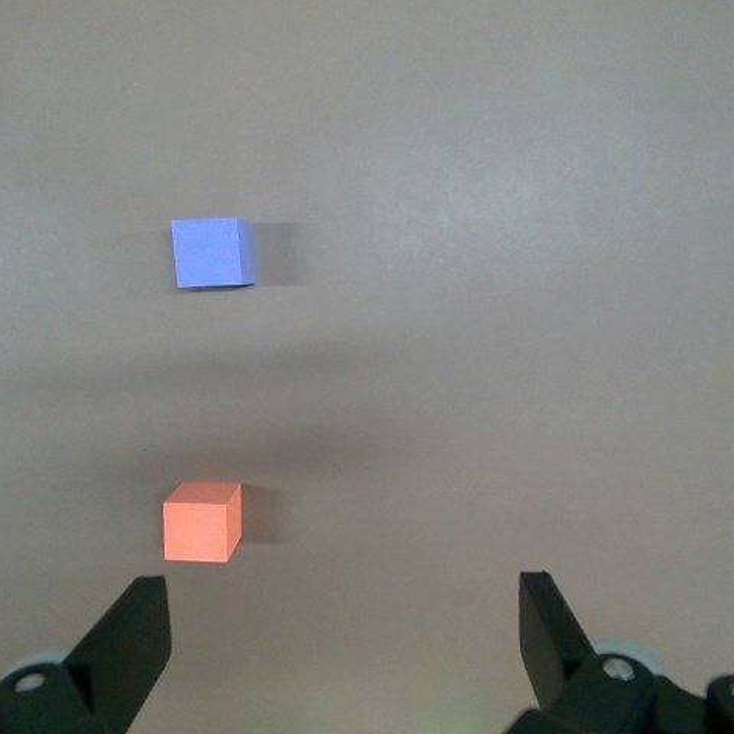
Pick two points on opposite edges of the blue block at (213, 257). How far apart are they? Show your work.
Actual size ≈ 5.8 cm
Opposite edges: (212, 219), (214, 285)
Size in pixels = sqrt((214 - 212)^2 + (285 - 219)^2) = 66 px
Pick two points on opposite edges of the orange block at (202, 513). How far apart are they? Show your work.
Actual size ≈ 7.8 cm
Opposite edges: (202, 482), (202, 560)
Size in pixels = 560 - 482 = 78 px
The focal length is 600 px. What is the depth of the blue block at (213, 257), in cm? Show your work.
Distance = focal length * actual size / size in pixels = 600 * 5.8 / 66 = 52.7 cm
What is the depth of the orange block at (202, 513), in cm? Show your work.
Distance = focal length * actual size / size in pixels = 600 * 7.8 / 78 = 60.0 cm
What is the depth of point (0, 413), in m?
0.616
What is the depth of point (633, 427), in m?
0.610
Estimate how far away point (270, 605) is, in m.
0.650
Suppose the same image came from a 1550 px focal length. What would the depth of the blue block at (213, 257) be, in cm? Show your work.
Distance = focal length * actual size / size in pixels = 1550 * 5.8 / 66 = 136.2 cm
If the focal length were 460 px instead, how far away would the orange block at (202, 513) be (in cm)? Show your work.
Distance = focal length * actual size / size in pixels = 460 * 7.8 / 78 = 46.0 cm
